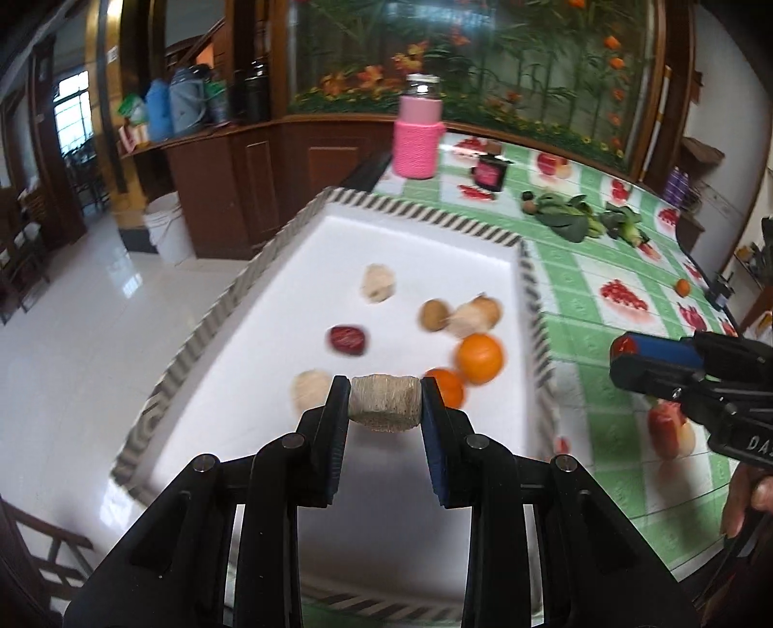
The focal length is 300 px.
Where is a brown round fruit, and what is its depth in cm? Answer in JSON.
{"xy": [434, 314], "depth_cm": 21.7}
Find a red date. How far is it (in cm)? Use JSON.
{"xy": [347, 340], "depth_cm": 19.6}
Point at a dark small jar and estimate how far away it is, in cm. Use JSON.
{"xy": [491, 172], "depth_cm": 45.0}
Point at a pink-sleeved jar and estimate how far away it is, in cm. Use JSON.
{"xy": [418, 133], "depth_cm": 41.3}
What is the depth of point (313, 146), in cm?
118.7
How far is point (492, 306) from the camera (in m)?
0.23
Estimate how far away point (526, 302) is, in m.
0.24
